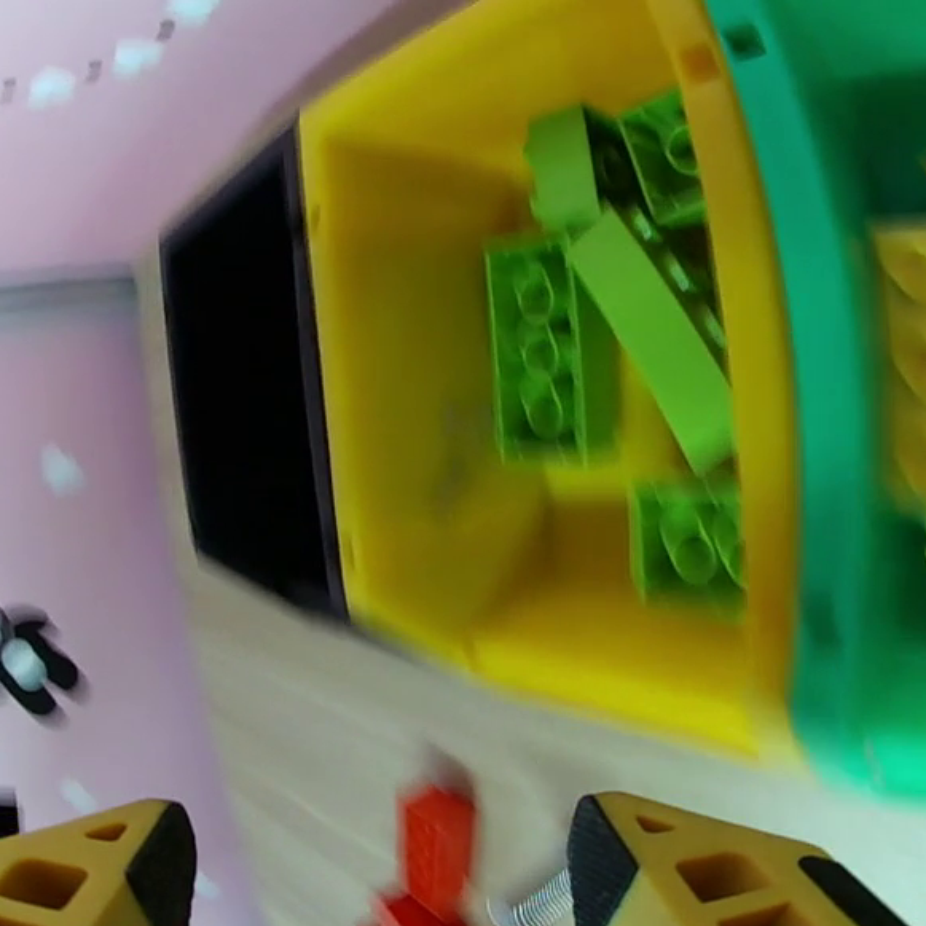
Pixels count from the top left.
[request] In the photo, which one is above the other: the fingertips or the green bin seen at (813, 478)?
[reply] The green bin seen at (813, 478).
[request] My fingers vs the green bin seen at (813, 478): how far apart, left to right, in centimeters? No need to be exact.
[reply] Right: 6 cm.
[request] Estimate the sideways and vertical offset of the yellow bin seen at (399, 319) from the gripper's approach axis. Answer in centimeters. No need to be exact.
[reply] Right: 1 cm, up: 5 cm.
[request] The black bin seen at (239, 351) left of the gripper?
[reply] Yes.
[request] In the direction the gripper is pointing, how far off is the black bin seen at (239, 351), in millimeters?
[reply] 220 mm.
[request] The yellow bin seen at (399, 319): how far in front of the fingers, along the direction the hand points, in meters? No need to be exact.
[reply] 0.13 m.
